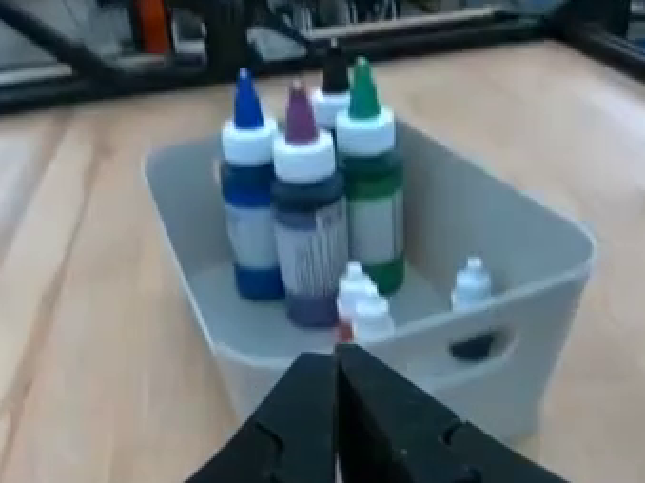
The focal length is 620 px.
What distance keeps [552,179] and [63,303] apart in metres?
0.330

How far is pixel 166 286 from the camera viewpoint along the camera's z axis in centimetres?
35.8

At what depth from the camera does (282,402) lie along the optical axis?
79mm

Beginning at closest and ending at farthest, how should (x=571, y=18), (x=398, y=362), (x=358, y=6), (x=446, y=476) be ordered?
(x=446, y=476) → (x=398, y=362) → (x=571, y=18) → (x=358, y=6)

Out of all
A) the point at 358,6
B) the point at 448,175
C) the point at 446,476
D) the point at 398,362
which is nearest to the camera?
the point at 446,476

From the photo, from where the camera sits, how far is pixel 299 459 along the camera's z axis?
0.064m

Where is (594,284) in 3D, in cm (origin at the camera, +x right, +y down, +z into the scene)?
(14.2, 2.3, 33.4)

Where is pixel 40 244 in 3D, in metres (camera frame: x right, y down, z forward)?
(-0.194, 0.002, 0.409)

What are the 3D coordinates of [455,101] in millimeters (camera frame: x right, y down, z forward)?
(120, -127, 579)

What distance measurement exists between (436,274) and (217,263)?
5.06 inches

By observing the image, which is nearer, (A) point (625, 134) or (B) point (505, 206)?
(B) point (505, 206)

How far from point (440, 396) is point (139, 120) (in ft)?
1.565

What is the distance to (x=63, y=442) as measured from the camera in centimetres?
26.0

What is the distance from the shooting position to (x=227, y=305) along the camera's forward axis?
0.337 m

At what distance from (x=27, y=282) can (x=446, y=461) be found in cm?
36.3

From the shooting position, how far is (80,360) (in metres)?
0.306

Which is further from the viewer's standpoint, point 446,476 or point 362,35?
point 362,35

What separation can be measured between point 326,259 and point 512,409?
0.345 ft

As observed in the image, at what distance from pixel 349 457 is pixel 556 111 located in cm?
51.4

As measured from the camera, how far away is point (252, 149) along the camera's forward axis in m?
0.291

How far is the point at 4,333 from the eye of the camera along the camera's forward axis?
328mm

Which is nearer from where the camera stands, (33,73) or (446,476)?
(446,476)

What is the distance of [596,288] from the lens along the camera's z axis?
333mm
